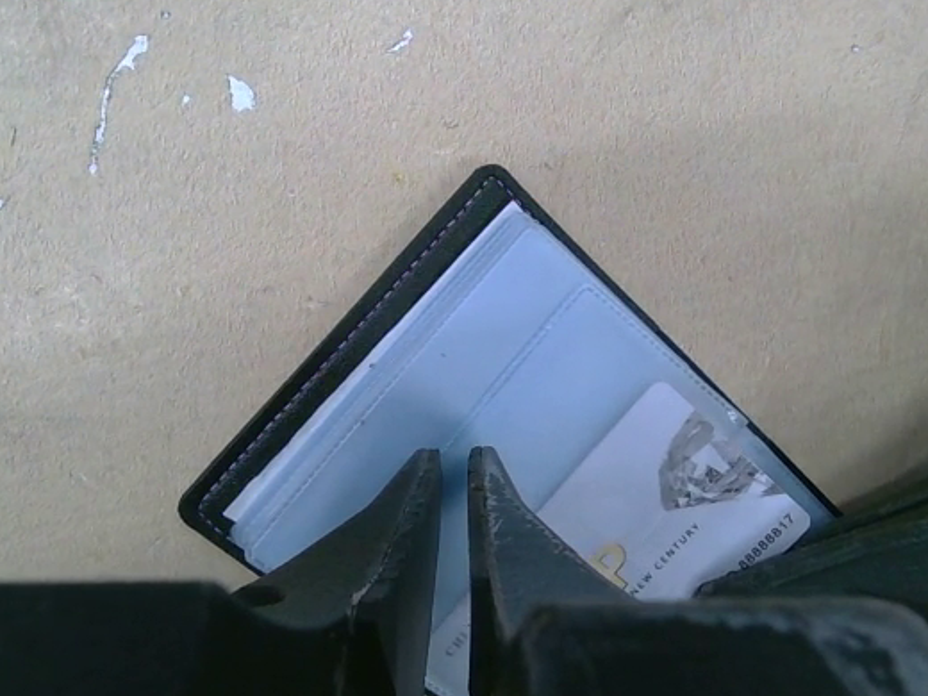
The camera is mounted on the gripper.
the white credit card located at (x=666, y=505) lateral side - right
